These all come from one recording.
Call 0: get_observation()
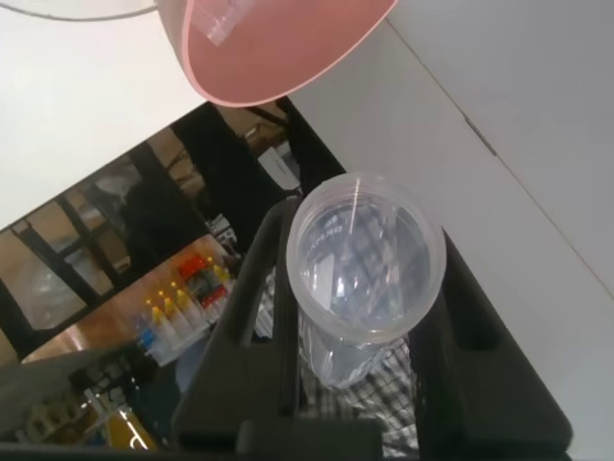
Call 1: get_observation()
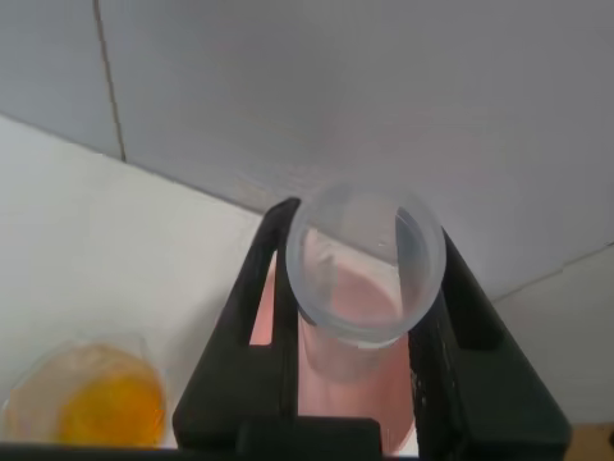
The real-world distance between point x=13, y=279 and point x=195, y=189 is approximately 17 cm.
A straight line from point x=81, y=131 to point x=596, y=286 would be 48 cm long.
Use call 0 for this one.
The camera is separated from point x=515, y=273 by 46 cm.
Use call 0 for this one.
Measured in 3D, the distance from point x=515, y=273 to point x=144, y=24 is 43 cm.
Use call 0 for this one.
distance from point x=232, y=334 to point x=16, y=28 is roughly 20 cm
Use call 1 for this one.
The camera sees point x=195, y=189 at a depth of 40 cm.
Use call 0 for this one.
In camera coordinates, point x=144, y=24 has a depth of 24 cm.
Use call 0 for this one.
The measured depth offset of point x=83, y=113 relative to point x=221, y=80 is 5 cm.
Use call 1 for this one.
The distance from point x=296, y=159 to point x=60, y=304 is 22 cm.
